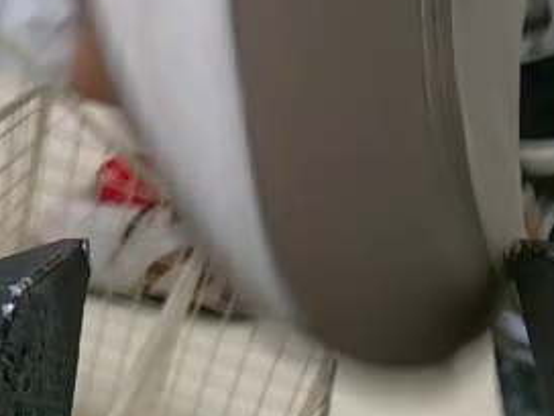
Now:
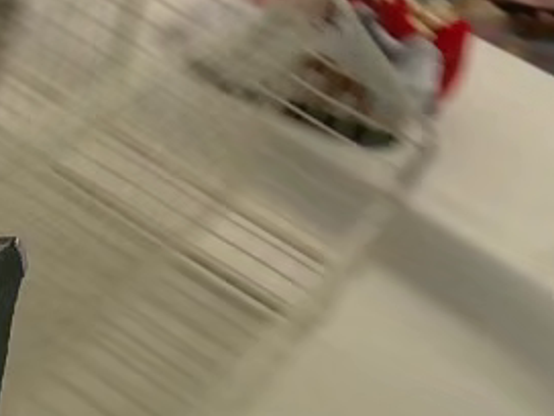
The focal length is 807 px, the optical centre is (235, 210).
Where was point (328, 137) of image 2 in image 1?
[202, 322]
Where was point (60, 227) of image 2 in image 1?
out of view
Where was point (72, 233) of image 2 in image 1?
out of view
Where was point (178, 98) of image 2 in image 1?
hidden
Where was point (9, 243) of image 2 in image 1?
on the gripper
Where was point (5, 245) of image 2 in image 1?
on the gripper
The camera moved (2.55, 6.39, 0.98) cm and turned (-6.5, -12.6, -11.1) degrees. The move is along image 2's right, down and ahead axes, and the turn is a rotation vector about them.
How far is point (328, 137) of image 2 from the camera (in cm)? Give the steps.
In image 1: (202, 322)
Lens distortion: small
With the camera's turn undone = (202, 322) rotated by (6.5, 12.6, 11.1) degrees = (367, 240)
Parallax in y = 240 − 137 = 103 px
Pixels from centre = 240 − 210 = 30 px
Depth = (focal length × move down − pixels from centre × move ahead) ÷ parallax = (807 × 6.39 − 30 × 0.98) ÷ 103 = (5156.73 − 29.4) ÷ 103 = 5127.33 ÷ 103 = 49.8 cm
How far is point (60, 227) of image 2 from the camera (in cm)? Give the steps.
In image 1: out of view, so can't triangulate
Depth ≈ 36.2 cm
